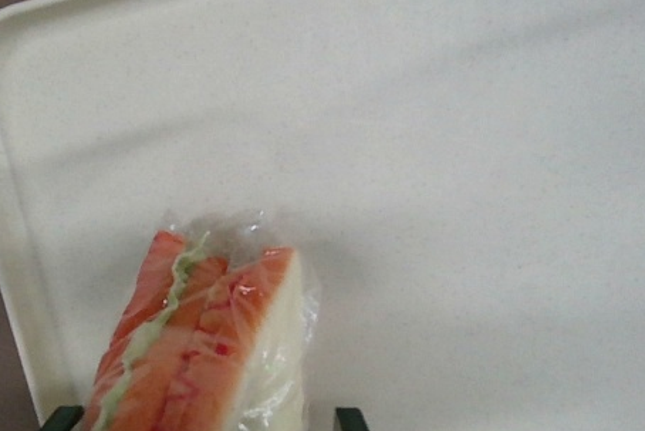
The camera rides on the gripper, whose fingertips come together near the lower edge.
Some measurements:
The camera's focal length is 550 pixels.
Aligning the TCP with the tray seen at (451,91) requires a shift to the right.
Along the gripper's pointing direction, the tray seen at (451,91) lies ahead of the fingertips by 4.0 centimetres.
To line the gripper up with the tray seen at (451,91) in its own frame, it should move 7.9 centimetres right and 10.1 centimetres up.
